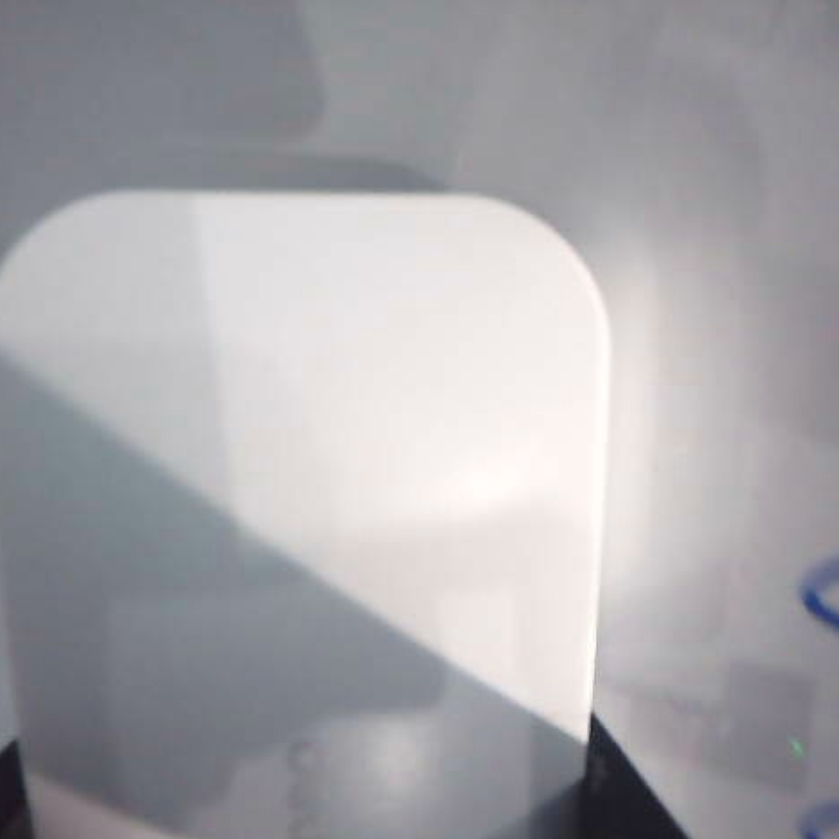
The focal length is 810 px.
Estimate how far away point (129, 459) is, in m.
0.085
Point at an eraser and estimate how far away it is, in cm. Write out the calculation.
Location: (300, 502)
Edges: (0, 523), (602, 523)
Apparent size = 602 - 0 = 602 px
Real size ~ 6.4 cm
Distance = focal length * real size / apparent size = 810 * 6.4 / 602 = 8.6 cm
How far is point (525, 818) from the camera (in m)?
0.092
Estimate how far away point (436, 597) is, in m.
0.089
